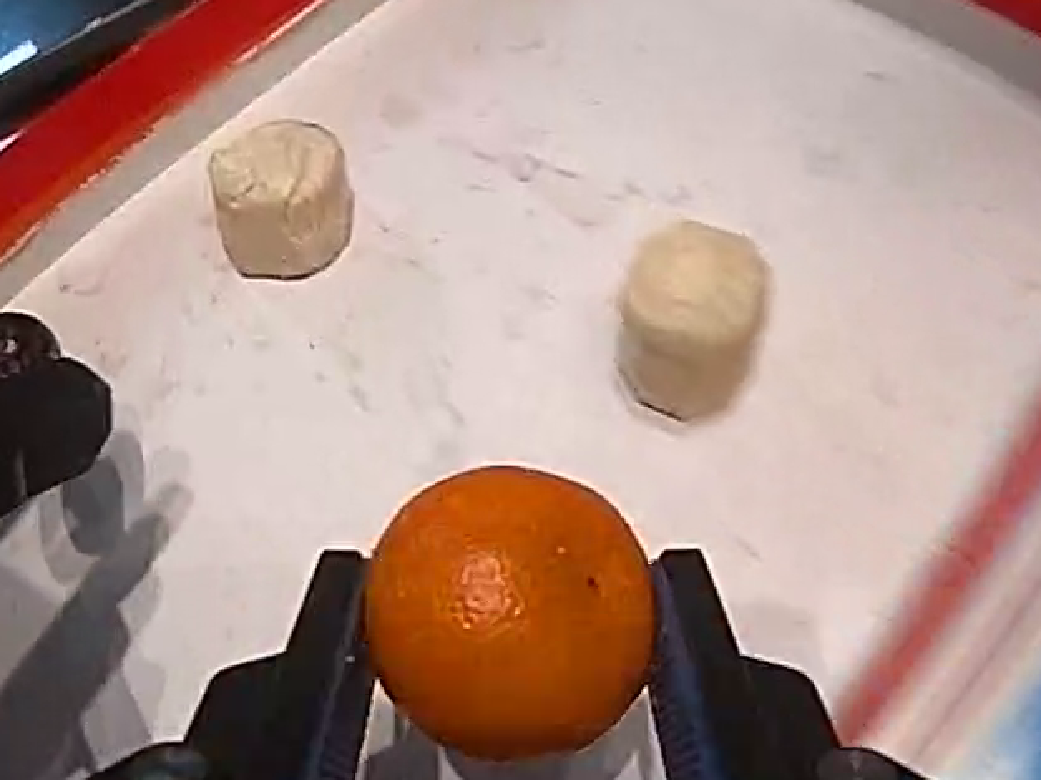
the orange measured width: 3.1 centimeters
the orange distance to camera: 10.2 centimeters
